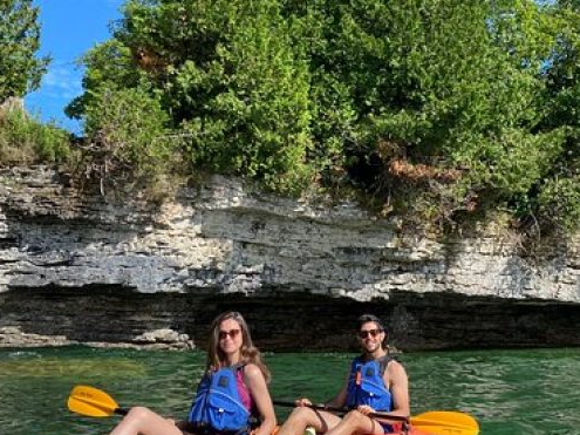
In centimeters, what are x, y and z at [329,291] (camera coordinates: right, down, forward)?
(100, 183, 1852)

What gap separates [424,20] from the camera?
61.7ft

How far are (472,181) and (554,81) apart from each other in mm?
6326

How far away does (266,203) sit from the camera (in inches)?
679

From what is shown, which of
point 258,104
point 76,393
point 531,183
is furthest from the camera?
point 531,183

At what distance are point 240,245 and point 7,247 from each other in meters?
5.05

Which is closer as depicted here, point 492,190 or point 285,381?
point 285,381

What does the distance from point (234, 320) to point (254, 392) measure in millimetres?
671

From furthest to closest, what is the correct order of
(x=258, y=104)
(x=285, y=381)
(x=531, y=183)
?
(x=531, y=183), (x=258, y=104), (x=285, y=381)

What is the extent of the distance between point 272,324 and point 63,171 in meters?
7.32

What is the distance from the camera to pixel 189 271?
56.6 feet

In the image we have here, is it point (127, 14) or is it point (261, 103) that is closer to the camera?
point (261, 103)

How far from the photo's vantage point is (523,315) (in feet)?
72.8

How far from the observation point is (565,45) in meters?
22.9

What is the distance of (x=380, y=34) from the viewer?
18.9 m

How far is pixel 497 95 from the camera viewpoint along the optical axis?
19.6 metres

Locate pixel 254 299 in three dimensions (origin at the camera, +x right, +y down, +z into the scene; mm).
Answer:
(-893, 2102, 19255)

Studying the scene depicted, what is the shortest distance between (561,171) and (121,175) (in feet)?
39.9

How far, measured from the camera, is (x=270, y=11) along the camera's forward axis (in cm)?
1875

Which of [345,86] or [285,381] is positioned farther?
[345,86]

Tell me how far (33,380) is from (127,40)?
34.0 feet

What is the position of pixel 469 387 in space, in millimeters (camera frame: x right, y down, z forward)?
(3073, 2911, 12678)

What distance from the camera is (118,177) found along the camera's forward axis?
16295mm
